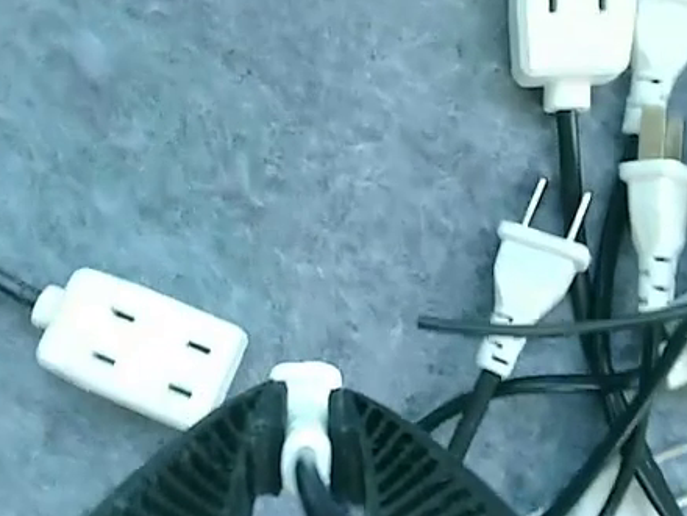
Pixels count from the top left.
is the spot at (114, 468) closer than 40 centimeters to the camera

yes

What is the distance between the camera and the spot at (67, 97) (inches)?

approximately 8.2 inches

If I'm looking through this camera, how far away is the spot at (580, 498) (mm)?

approximately 183 millimeters

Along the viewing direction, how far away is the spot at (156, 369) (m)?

approximately 0.184 meters

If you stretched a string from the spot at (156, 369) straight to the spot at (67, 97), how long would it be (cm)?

approximately 8.6 centimeters

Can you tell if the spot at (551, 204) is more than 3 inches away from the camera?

yes

